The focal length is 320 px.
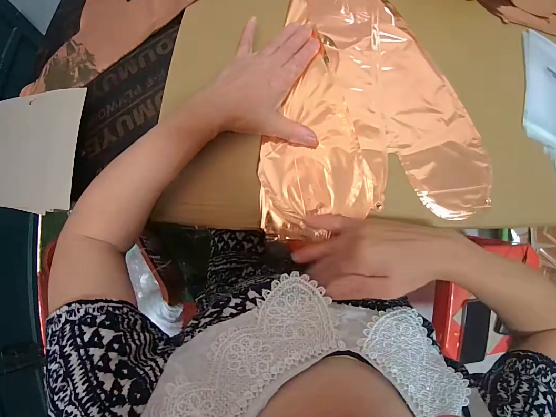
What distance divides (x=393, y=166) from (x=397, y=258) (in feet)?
0.41

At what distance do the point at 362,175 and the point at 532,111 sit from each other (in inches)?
10.87

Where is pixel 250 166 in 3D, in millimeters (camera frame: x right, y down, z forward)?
(-31, -47, 359)

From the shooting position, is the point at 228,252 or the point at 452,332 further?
the point at 452,332

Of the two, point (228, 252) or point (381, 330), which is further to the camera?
point (228, 252)

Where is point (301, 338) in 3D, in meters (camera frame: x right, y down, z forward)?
(0.017, 0.105, 0.245)

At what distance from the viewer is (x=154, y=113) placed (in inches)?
15.08

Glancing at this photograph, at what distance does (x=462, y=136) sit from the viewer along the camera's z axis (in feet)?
1.12

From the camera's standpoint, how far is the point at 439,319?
2.215 ft

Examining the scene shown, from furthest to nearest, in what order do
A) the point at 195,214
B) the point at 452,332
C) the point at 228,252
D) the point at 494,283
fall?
1. the point at 452,332
2. the point at 228,252
3. the point at 195,214
4. the point at 494,283

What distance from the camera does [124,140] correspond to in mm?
389

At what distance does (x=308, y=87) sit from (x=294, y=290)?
23.4cm

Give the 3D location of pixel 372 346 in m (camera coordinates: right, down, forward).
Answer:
(0.077, 0.119, 0.247)

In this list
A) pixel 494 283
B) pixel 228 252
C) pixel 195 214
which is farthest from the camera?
pixel 228 252

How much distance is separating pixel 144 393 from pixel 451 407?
22.5cm

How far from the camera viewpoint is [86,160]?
1.290ft

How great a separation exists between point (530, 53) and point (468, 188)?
26.2 centimetres

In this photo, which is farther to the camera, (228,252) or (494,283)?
(228,252)

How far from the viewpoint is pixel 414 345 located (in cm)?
25.8

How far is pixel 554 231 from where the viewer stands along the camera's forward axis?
0.86 metres

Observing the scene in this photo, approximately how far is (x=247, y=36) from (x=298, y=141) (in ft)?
0.50

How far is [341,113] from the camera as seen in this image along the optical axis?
1.180ft

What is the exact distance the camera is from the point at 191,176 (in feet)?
1.23
